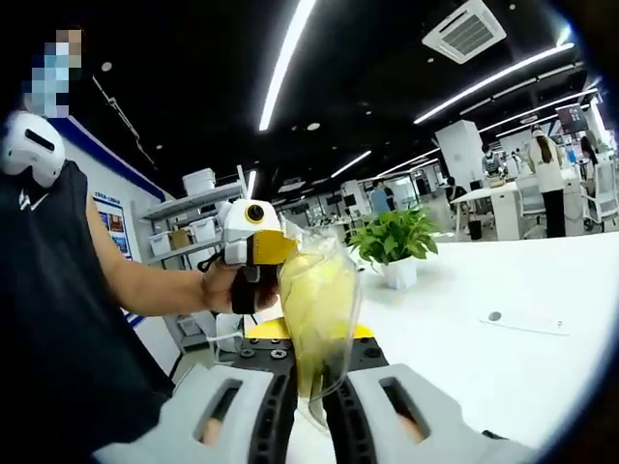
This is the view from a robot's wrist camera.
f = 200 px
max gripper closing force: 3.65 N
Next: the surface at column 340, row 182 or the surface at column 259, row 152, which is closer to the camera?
the surface at column 259, row 152
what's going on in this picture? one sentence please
a gripper is holding a clear plastic bag with something yellowish in it over a white table, with a person in a sleeveless top on the left and a busy office behind.
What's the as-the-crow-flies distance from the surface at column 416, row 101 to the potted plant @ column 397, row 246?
around 3.56 m
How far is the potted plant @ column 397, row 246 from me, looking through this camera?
around 0.71 m
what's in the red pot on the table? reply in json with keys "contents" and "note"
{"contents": "a leafy green plant", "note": "the pot is white, not red"}
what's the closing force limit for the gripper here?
3.65 N
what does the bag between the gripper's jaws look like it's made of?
it looks like thin, clear plastic.
